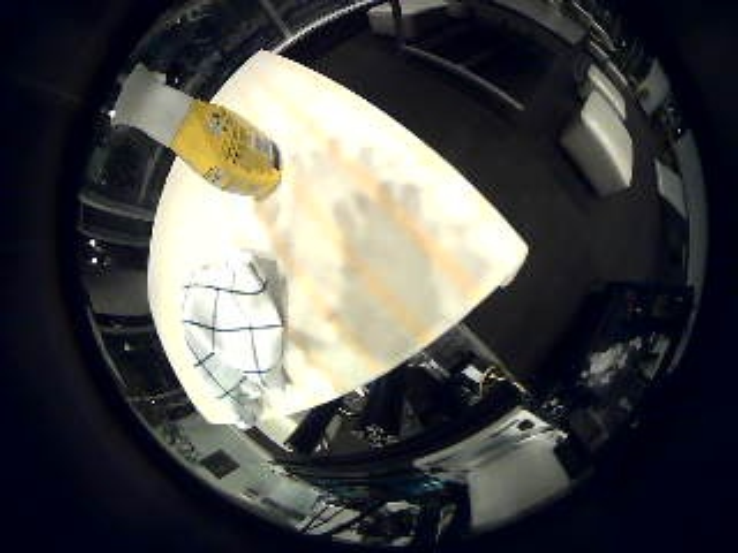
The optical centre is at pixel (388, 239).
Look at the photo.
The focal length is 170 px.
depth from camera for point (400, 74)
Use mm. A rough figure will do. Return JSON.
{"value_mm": 969}
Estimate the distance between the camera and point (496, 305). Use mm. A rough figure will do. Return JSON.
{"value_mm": 730}
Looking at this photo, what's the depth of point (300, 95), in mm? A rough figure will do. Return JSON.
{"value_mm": 229}
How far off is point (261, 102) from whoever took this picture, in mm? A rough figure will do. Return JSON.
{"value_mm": 254}
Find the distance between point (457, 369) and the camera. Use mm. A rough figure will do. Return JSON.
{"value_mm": 408}
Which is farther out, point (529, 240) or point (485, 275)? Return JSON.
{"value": "point (529, 240)"}
